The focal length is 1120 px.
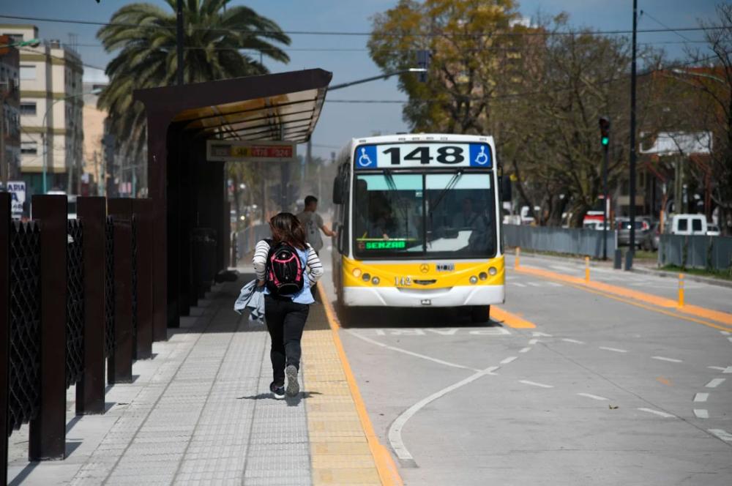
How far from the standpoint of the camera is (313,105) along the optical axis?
19.5 m

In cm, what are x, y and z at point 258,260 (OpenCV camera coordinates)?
(-99, 16, 1036)

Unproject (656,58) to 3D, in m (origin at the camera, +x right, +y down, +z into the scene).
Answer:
(12.87, -8.14, 49.69)

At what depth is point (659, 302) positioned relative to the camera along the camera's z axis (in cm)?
2359

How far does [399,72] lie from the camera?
32.9 m

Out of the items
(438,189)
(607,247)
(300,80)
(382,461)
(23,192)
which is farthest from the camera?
(607,247)

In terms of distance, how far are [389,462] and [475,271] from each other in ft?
33.5

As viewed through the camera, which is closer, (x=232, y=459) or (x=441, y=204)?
(x=232, y=459)

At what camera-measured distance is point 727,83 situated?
37594mm

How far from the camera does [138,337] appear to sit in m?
13.6

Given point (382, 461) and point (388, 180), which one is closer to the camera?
point (382, 461)

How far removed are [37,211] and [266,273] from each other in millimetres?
2987

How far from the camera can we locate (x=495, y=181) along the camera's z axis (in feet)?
60.6

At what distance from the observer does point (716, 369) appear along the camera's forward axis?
13211 mm

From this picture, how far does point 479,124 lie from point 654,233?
14431mm

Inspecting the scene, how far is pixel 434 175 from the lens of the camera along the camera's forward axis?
60.5ft

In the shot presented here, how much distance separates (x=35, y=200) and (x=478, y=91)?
208 ft

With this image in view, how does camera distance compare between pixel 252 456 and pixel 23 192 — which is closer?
pixel 252 456

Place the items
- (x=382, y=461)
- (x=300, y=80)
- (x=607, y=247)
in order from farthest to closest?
(x=607, y=247)
(x=300, y=80)
(x=382, y=461)

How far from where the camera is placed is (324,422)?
9.34 meters

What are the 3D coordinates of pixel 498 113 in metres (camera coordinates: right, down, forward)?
(6.83, -6.68, 57.75)

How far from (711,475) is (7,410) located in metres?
4.58

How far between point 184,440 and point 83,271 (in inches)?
69.6
